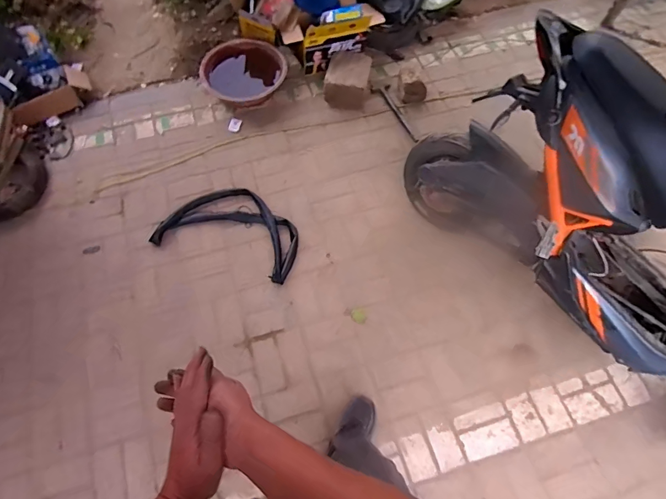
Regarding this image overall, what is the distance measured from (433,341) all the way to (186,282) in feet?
3.032

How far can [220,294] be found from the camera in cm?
139.6

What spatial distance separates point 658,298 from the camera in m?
1.437

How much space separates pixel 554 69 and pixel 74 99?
1.720 meters

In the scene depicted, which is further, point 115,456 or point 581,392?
point 581,392

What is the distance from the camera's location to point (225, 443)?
390 millimetres

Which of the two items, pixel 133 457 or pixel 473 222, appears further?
pixel 473 222

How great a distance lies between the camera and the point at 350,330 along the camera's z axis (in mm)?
1406

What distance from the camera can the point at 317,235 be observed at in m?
1.515

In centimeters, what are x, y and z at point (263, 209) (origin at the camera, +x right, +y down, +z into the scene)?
(-28.7, -16.5, 153.9)

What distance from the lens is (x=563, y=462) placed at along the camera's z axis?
1.302 metres

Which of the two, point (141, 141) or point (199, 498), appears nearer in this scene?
point (199, 498)

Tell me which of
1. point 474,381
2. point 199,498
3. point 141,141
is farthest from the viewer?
point 141,141

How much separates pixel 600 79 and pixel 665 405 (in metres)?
1.139

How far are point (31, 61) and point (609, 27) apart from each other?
267.2 cm

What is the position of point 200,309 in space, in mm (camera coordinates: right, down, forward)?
(-490, 219, 1364)

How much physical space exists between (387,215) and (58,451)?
1411 mm

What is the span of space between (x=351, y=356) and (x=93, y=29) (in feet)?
5.977

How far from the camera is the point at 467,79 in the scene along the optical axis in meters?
1.845

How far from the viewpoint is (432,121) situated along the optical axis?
1.794m

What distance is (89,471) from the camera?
1.137m

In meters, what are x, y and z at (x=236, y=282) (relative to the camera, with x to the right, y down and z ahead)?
(-0.369, 0.124, 1.422)

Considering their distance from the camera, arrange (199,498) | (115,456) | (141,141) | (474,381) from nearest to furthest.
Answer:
(199,498)
(115,456)
(474,381)
(141,141)
